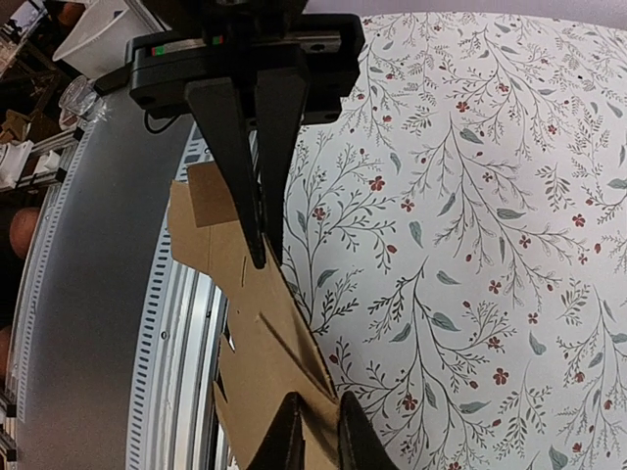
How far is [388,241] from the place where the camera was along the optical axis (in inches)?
14.19

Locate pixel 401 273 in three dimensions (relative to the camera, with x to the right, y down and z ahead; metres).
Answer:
(0.091, 0.043, 0.345)

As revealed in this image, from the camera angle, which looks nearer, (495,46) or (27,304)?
(495,46)

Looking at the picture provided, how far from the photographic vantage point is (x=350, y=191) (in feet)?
1.294

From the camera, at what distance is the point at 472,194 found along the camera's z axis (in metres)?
0.350

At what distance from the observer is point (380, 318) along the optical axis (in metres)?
0.335

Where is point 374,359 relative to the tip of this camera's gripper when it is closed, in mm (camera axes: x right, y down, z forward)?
(59, 76, 228)

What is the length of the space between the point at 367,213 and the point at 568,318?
0.257 metres

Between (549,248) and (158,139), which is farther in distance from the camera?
(158,139)

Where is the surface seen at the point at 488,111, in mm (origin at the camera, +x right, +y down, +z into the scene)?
(228, -161, 380)

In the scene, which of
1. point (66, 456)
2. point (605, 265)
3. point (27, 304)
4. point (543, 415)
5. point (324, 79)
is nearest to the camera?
point (324, 79)

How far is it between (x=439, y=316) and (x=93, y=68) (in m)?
0.956

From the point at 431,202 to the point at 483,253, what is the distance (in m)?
0.082

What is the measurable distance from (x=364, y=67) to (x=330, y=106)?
0.363 meters

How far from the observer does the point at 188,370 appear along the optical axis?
371 mm

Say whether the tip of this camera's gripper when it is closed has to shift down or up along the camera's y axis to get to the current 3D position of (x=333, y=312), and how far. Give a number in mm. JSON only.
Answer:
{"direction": "down", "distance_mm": 32}

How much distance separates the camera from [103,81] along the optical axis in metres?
0.696

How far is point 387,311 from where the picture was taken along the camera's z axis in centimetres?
33.5

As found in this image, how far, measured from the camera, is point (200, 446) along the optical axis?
0.334 m

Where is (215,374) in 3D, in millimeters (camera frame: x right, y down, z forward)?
(-120, 168, 364)

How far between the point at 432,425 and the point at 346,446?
0.281 metres

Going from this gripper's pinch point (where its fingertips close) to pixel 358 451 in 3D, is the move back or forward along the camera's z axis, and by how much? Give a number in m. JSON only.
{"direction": "back", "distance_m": 0.032}

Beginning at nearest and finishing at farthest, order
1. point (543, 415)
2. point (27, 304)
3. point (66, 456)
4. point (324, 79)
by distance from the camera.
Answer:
point (324, 79)
point (543, 415)
point (66, 456)
point (27, 304)

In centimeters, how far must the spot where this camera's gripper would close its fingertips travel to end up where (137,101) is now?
13.3

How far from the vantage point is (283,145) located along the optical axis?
0.122 m

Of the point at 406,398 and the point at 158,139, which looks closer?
the point at 406,398

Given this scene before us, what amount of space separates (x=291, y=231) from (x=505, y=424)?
32.2cm
